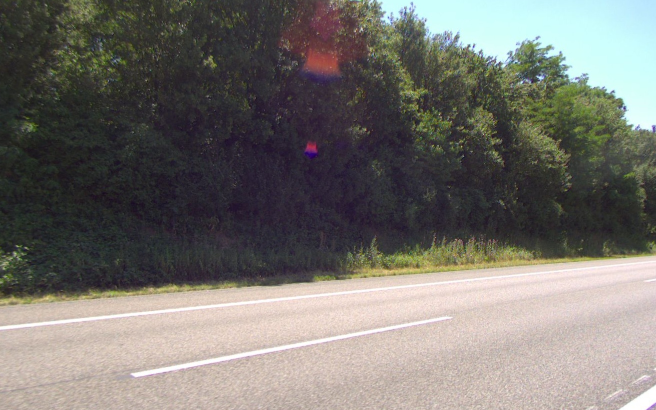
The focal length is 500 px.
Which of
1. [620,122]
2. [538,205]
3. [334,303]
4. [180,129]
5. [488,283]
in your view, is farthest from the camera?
[620,122]

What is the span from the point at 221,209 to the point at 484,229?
1950 centimetres

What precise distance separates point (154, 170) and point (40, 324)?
967 centimetres

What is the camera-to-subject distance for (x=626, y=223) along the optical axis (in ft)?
174

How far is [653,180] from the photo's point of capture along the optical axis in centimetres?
5885

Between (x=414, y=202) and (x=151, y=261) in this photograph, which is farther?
(x=414, y=202)

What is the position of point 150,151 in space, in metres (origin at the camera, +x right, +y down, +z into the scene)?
(-6.23, -1.82, 17.09)

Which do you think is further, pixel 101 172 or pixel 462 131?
pixel 462 131

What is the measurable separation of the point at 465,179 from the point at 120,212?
23967 millimetres

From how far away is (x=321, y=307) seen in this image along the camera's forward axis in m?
9.72

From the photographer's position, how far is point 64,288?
12513mm

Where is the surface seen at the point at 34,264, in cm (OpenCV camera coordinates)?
(-804, 157, 1303)

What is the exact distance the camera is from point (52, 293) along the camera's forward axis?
1190 centimetres

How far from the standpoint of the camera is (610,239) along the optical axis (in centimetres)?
4092

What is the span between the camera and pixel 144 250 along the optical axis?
596 inches

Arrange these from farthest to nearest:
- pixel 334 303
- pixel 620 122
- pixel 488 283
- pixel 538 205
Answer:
pixel 620 122
pixel 538 205
pixel 488 283
pixel 334 303

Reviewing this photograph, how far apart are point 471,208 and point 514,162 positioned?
22.2ft

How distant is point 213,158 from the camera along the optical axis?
19421 millimetres

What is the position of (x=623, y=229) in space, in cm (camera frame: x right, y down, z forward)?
(2932, 245, 5116)

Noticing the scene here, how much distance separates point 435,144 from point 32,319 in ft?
79.4

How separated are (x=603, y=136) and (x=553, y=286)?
3350 cm

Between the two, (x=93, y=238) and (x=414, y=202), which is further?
(x=414, y=202)

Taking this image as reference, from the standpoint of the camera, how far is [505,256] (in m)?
29.3
